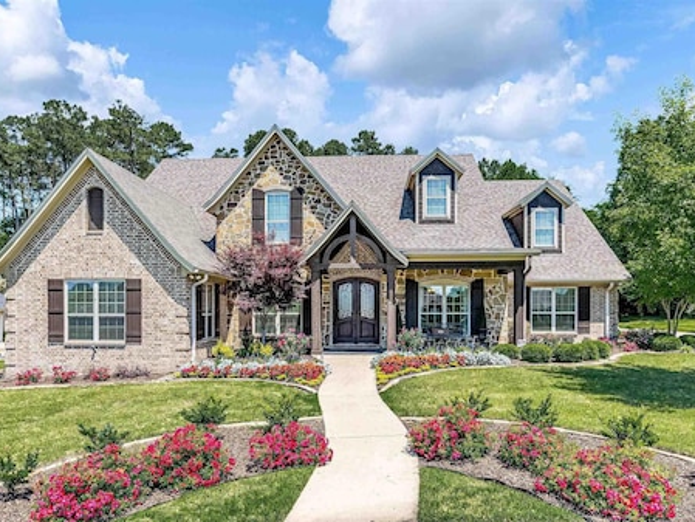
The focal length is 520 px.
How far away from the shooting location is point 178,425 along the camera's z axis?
32.1 ft

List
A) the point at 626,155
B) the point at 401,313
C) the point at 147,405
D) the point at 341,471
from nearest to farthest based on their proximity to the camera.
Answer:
the point at 341,471, the point at 147,405, the point at 401,313, the point at 626,155

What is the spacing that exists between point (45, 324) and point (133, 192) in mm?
4794

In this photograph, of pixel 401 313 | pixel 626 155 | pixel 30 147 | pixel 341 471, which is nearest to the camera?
pixel 341 471

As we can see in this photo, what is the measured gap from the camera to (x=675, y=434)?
29.4ft

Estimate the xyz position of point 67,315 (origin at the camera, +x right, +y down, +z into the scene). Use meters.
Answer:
(-8.53, 1.65, 15.94)

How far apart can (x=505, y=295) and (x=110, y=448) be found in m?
15.6

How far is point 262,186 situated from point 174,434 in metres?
12.4

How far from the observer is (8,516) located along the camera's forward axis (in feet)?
20.1

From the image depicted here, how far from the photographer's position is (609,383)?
1367 cm

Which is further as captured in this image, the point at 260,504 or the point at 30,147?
the point at 30,147

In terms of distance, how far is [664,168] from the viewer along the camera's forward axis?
15.1 metres

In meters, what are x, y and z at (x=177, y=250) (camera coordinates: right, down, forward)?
(-5.02, -0.32, 15.43)

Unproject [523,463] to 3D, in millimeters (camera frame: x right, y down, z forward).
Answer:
(2452, 2817, 7243)

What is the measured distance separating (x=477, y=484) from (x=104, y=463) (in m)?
4.78

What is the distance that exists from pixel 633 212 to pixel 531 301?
8014mm

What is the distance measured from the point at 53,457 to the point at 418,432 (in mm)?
5721

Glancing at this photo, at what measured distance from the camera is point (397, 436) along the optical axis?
8856mm

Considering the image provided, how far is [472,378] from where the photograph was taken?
13.9 metres

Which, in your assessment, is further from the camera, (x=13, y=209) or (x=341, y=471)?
(x=13, y=209)

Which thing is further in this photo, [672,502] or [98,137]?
[98,137]

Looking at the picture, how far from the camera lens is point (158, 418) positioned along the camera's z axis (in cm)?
1020

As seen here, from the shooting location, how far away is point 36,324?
52.3 ft
